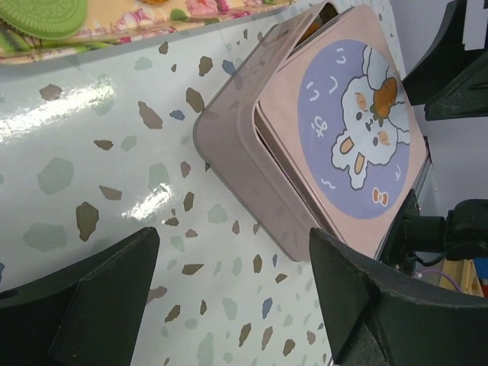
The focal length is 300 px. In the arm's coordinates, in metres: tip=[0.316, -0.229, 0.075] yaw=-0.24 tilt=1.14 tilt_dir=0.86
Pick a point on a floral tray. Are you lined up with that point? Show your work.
Floral tray: at (116, 22)
Going straight down, the gripper lands at: (165, 229)
Gap right in the image ≈ -0.041 m
Gap up in the image ≈ 0.121 m
Image right, in the arm's axes = (cos(yaw), sin(yaw)) = (cos(-0.24), sin(-0.24)) = (0.971, -0.238)
Image up, in the arm's axes = (-sin(yaw), cos(yaw)) = (0.238, 0.971)
Move = gap right × image right + gap up × image up = -0.041 × (0.971, -0.238) + 0.121 × (0.238, 0.971) = (-0.011, 0.127) m
New position = tip + move = (0.316, -0.229) + (-0.011, 0.127) = (0.305, -0.102) m
Length of the move = √((-0.011)² + 0.127²) = 0.127 m
Lined up (within 0.02 m)? 0.127 ≥ 0.02, so no
